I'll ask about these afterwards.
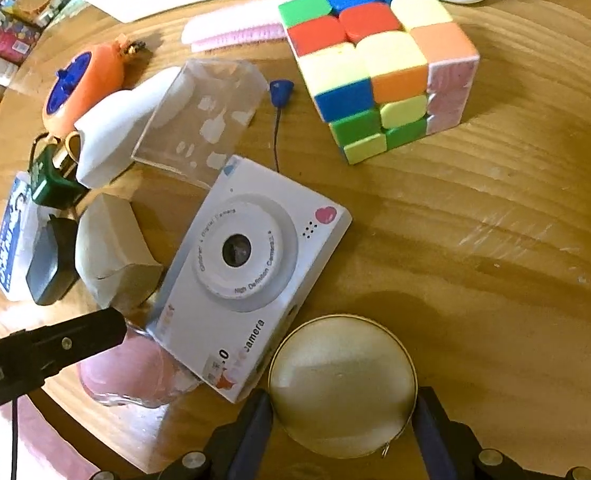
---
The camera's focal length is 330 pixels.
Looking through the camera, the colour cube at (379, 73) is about 0.085 metres away.
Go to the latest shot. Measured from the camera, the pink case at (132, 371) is 0.136 metres away.
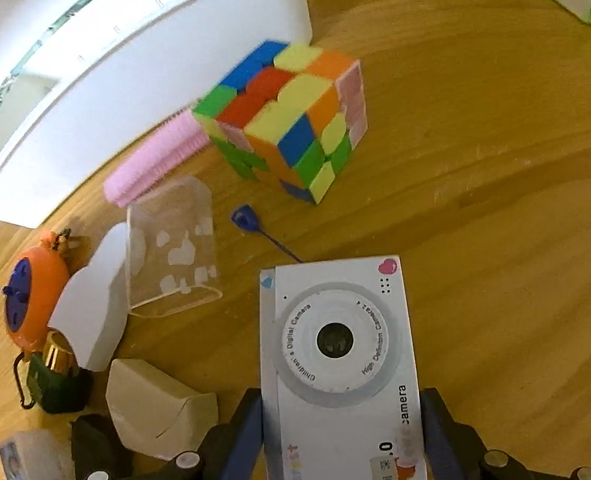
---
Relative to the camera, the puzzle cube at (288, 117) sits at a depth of 0.121 metres.
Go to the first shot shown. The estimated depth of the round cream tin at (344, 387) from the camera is 0.099 metres.
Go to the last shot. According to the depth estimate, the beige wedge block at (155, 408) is 0.130 metres from the camera.
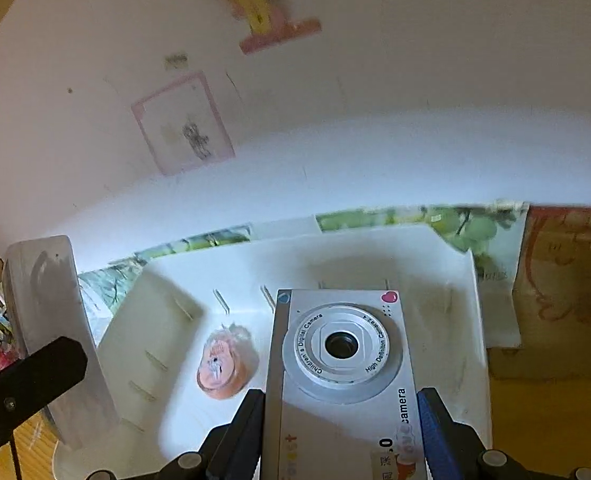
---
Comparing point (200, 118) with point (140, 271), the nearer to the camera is point (200, 118).
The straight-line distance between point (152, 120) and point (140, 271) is 0.166 metres.
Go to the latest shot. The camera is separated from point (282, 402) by 0.105 metres.
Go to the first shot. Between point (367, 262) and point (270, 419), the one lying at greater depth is point (367, 262).
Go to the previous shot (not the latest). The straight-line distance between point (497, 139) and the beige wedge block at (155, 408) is 0.229 metres.
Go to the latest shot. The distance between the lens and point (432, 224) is 0.221 metres.
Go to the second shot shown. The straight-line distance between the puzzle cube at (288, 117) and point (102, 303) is 0.142 metres.
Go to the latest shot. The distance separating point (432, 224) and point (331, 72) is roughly 0.126 metres.
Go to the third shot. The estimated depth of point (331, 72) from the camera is 0.179 metres.
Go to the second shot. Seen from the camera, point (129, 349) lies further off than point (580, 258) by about 0.051 metres.
